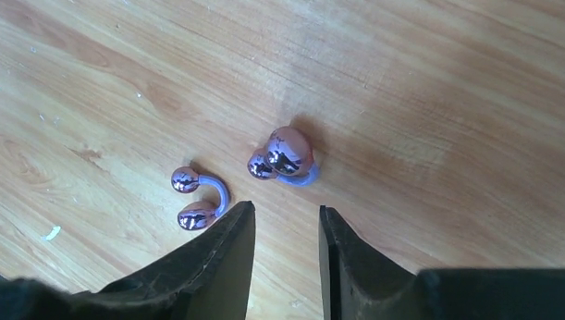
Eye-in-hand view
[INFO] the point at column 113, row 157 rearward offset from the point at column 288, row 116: 6.2 centimetres
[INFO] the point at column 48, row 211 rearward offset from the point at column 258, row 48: 12.8 centimetres
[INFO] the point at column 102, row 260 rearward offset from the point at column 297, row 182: 11.2 centimetres
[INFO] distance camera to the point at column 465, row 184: 13.2 centimetres
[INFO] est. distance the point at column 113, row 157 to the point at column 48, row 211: 9.7 centimetres
